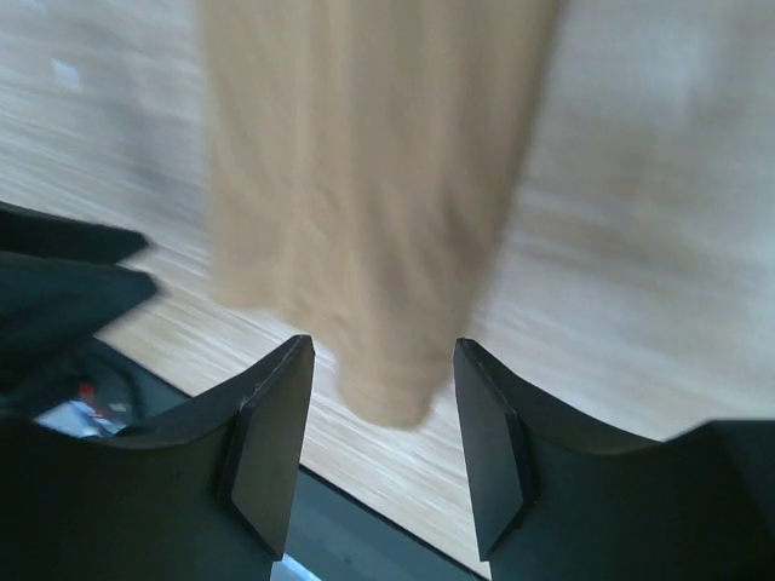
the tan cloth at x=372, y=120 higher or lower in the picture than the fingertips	higher
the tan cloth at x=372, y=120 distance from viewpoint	18.6 cm
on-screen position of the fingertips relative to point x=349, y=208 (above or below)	below
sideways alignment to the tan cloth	left: 0.4 cm
